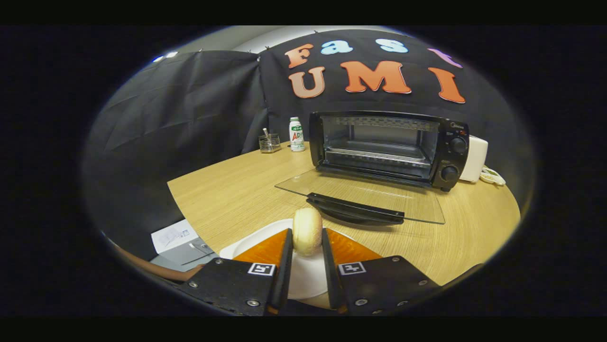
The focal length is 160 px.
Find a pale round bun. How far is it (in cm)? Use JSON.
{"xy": [307, 231], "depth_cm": 12.9}
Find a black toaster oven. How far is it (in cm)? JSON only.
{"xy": [389, 147], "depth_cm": 39.2}
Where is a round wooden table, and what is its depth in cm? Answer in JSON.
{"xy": [237, 190], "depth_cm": 40.9}
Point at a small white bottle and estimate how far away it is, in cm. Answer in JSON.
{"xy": [297, 134], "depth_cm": 73.1}
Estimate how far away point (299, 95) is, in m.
1.087
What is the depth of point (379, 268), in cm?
6.3
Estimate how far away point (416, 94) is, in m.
0.564
